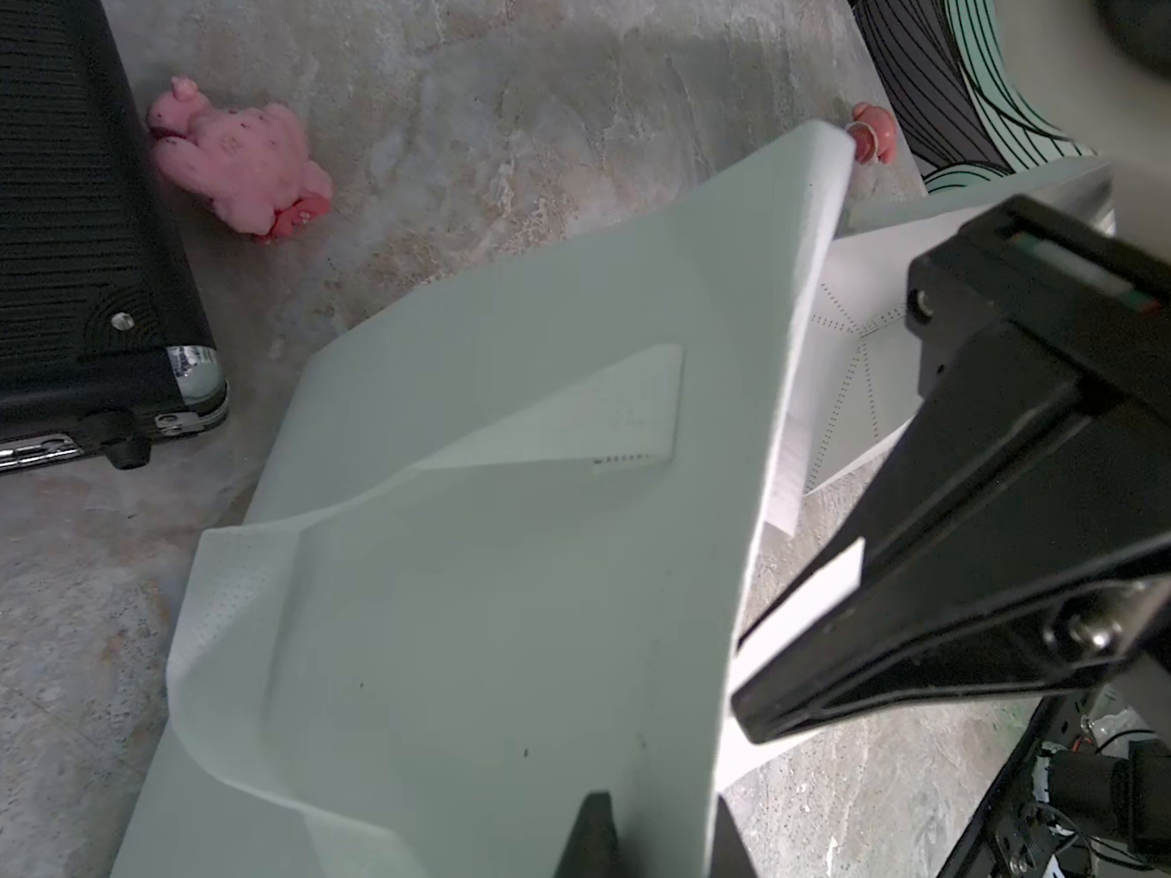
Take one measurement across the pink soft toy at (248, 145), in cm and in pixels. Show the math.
Physical size ≈ 5.7 cm
Edges: (206, 200), (281, 104)
Size in pixels = √((281 − 206)² + (200 − 104)²) = 122 px
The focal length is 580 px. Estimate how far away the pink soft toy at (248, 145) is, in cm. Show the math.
Depth = focal length × physical size / size in pixels = 580 × 5.7 / 122 = 27.1 cm
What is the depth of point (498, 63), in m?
0.373
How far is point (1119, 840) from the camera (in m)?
0.459
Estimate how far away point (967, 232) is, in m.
0.130
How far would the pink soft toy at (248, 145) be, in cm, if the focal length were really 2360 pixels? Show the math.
Depth = focal length × physical size / size in pixels = 2360 × 5.7 / 122 = 110.3 cm
